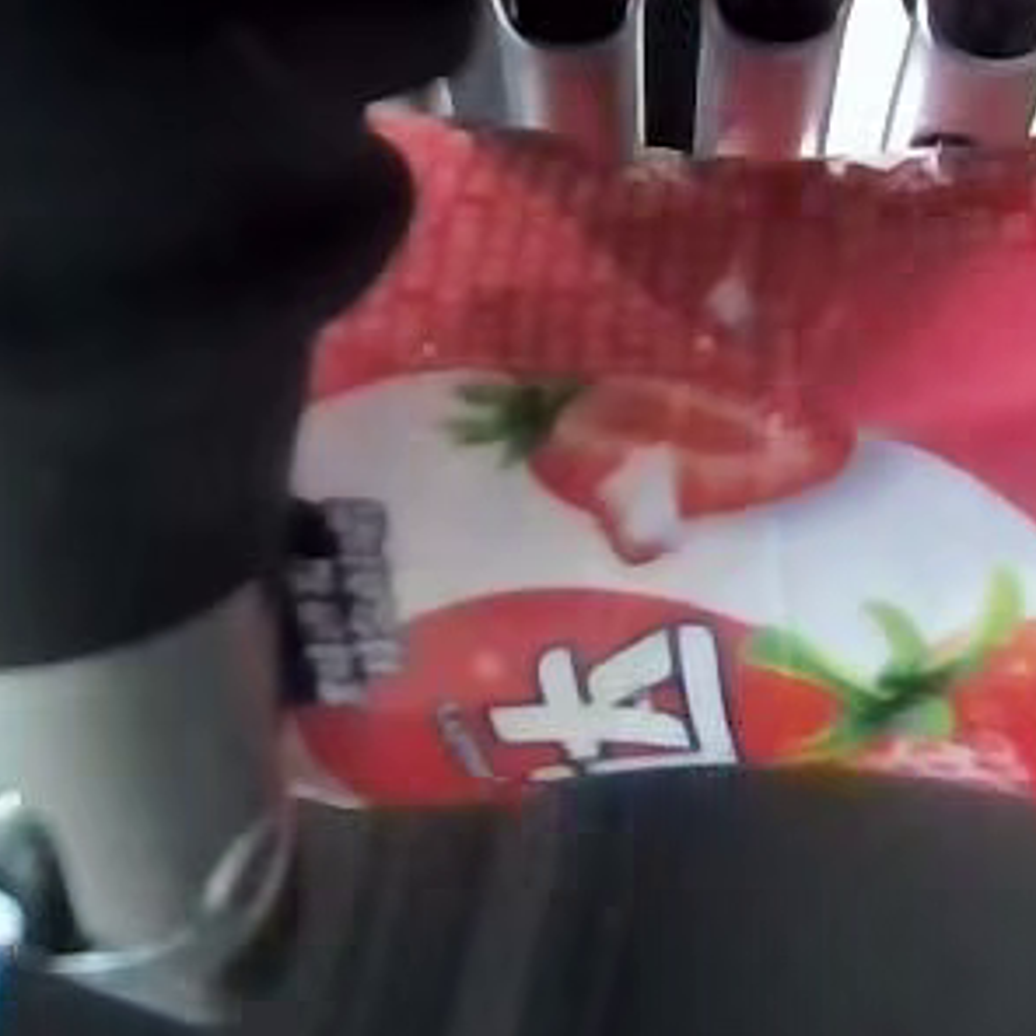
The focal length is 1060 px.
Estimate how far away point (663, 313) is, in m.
0.088
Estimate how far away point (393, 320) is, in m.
0.089
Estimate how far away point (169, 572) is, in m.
0.062
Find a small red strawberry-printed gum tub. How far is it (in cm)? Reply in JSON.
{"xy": [978, 470], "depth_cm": 8.4}
